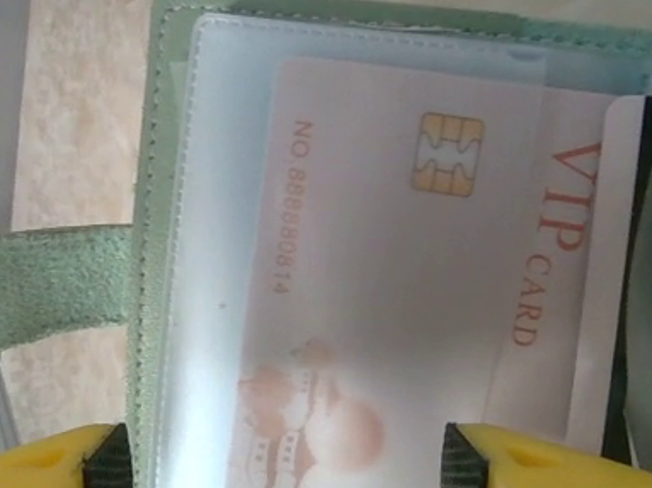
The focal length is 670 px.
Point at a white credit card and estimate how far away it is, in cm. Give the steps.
Location: (417, 269)
Opposite edges: (248, 319), (574, 362)
Size in the image = √((574 − 248)² + (362 − 319)²) = 329 px
Physical size ≈ 5.0 cm
Depth = focal length × physical size ÷ size in the image = 670 × 5.0 ÷ 329 = 10.2 cm
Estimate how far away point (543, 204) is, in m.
0.096
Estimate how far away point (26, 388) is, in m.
0.471
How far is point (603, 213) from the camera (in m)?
0.093
